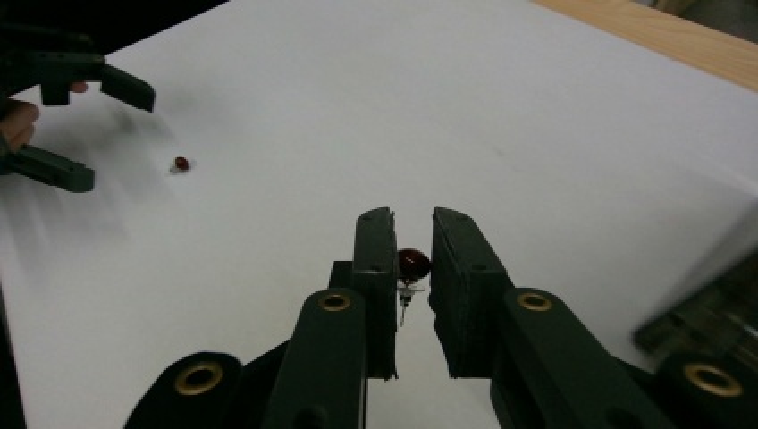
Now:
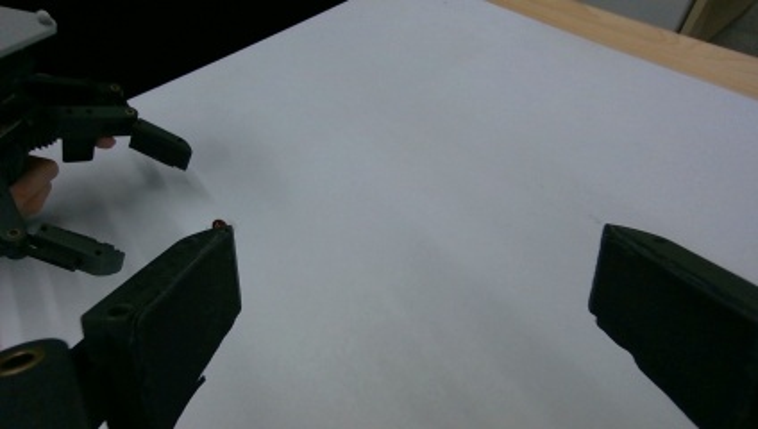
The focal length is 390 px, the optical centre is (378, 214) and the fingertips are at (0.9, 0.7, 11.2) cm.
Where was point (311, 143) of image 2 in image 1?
[267, 92]
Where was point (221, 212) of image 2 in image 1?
[184, 150]
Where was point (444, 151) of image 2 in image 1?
[380, 98]
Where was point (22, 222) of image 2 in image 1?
[5, 144]
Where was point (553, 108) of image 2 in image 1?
[480, 59]
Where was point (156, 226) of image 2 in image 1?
[128, 163]
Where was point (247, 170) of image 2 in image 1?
[209, 116]
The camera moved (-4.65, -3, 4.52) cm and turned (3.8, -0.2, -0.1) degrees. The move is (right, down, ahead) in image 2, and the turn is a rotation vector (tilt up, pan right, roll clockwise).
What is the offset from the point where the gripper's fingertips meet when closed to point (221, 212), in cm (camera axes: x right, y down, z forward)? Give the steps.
Match in image 1: (184, 150)
Lens distortion: small
With the camera's turn undone = (184, 150) rotated by (-3.8, 0.2, 0.1) degrees = (187, 176)
Parallax in y = 176 - 212 = -36 px
Pixels from centre = 176 - 214 = -38 px
Depth = (focal length * move down - pixels from centre * move ahead) / parallax = (390 * (-3) - (-38) * 4.52) / (-36) = (-1170 - (-171.76)) / (-36) = -998.24 / (-36) = 27.7 cm
Right of the camera = (x - centre x) * depth / focal length = (221 - 378) * 27.7 / 390 = -11.2 cm
Down from the camera = (y - centre y) * depth / focal length = (212 - 214) * 27.7 / 390 = -0.1 cm
From the fingertips = (right, down, depth) - fingertips = (-11.2, -0.1, 27.7) - (0.9, 0.7, 11.2) = (-12.1, -0.8, 16.5) cm
Between the fingers? no
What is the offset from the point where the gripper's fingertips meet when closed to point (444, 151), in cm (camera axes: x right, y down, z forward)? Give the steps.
Match in image 1: (380, 98)
Lens distortion: small
With the camera's turn undone = (380, 98) rotated by (-3.8, 0.2, 0.1) degrees = (381, 126)
Parallax in x = 381 - 444 = -63 px
Pixels from centre = 381 - 378 = 3 px
Depth = (focal length * move right - pixels from centre * move ahead) / parallax = (390 * (-4.65) - 3 * 4.52) / (-63) = (-1813.5 - 13.56) / (-63) = -1827.06 / (-63) = 29.0 cm
Right of the camera = (x - centre x) * depth / focal length = (444 - 378) * 29.0 / 390 = 4.9 cm
Down from the camera = (y - centre y) * depth / focal length = (151 - 214) * 29.0 / 390 = -4.7 cm
From the fingertips = (right, down, depth) - fingertips = (4.9, -4.7, 29.0) - (0.9, 0.7, 11.2) = (4.0, -5.4, 17.8) cm
Between the fingers? no
